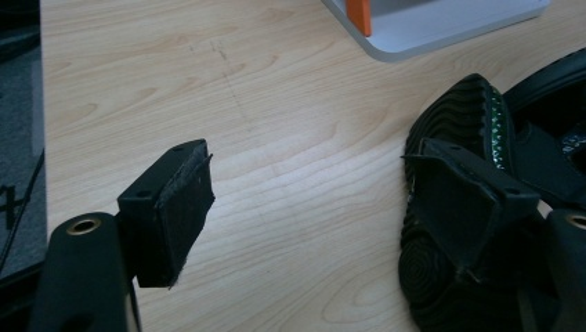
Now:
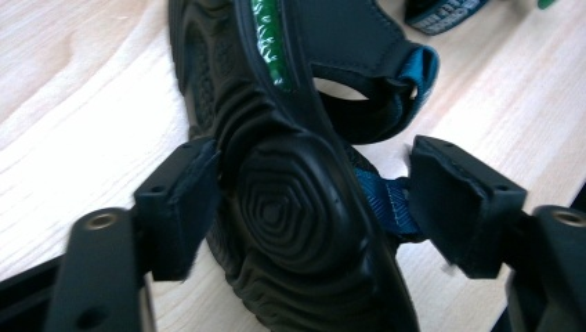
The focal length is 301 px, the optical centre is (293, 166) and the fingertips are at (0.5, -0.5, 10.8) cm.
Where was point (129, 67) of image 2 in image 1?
[367, 151]
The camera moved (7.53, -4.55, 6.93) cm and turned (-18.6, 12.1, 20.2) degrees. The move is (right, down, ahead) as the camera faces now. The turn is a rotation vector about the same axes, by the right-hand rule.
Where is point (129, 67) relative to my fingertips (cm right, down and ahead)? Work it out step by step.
Match in image 1: (367, 151)
Lens distortion: small
Without the rotation = (367, 151) rotated by (18.6, -12.1, -20.2) degrees = (278, 36)
Shift in x = 278 - 129 = 149 px
Pixels from centre = 278 - 293 = -15 px
Depth = (focal length * move right - pixels from centre * move ahead) / shift = (301 * 7.53 - (-15) * 6.93) / 149 = (2266.53 - (-103.95)) / 149 = 2370.48 / 149 = 15.9 cm
Right of the camera = (x - centre x) * depth / focal length = (129 - 293) * 15.9 / 301 = -8.7 cm
Down from the camera = (y - centre y) * depth / focal length = (67 - 166) * 15.9 / 301 = -5.2 cm
Offset = (right, down, depth) - fingertips = (-8.7, -5.2, 15.9) - (0.5, -0.5, 10.8) = (-9.2, -4.7, 5.1) cm
Would closing now pinch that exact spot? no
